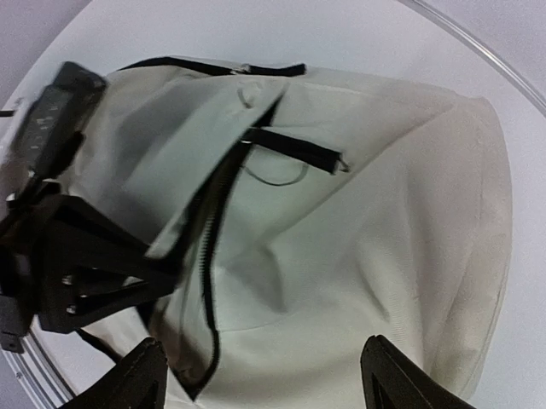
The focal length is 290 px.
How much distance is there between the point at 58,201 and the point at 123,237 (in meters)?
0.044

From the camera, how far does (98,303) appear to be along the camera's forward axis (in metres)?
0.142

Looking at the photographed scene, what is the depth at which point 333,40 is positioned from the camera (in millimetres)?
310

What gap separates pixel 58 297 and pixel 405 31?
431mm

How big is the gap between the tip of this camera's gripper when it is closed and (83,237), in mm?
104

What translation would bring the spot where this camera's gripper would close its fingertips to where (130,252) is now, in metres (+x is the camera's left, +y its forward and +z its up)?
(0.076, 0.052, 0.026)

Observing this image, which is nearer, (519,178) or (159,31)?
(519,178)

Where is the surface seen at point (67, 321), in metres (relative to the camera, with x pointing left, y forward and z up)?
(0.111, 0.129, -0.065)

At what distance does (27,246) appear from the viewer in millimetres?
99

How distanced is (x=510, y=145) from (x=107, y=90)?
0.432 meters

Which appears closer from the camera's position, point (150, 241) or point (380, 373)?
point (380, 373)

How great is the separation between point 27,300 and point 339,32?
0.390m

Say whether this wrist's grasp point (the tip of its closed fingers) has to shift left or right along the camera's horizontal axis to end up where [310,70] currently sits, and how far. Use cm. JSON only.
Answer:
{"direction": "right", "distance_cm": 4.8}

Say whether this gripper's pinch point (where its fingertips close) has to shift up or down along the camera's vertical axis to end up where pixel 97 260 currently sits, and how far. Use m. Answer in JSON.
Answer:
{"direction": "up", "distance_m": 0.023}

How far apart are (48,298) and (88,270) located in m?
0.029

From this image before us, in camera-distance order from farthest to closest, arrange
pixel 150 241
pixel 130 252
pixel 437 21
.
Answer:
pixel 437 21, pixel 150 241, pixel 130 252

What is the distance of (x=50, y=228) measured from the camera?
4.45 inches

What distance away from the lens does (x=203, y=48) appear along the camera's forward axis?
1.098 ft

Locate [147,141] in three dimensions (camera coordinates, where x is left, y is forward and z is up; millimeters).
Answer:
(93, 213, 49)

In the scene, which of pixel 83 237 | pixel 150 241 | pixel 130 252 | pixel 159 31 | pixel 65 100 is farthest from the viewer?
pixel 159 31

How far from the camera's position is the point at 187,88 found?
0.216 meters

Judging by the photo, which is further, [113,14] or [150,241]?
[113,14]

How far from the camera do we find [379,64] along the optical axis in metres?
0.297

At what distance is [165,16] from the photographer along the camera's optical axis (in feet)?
1.176

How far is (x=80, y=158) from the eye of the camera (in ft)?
0.743

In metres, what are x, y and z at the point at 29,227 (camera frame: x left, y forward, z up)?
(0.113, 0.108, -0.011)

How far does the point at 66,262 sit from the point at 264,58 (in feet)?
0.980
